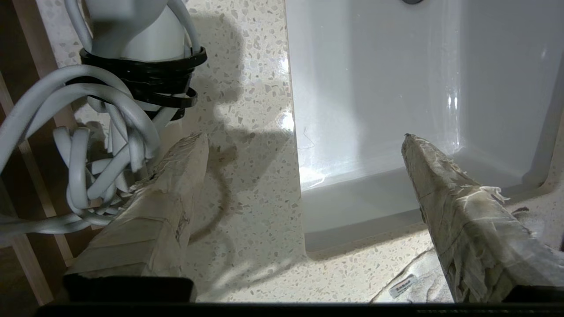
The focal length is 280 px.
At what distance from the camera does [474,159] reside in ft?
1.559

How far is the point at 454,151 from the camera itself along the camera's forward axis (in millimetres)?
506

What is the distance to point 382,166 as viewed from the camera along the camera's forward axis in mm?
473

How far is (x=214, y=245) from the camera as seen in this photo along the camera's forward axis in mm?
248

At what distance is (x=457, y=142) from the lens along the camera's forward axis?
505 millimetres

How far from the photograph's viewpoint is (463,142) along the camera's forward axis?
0.500 meters
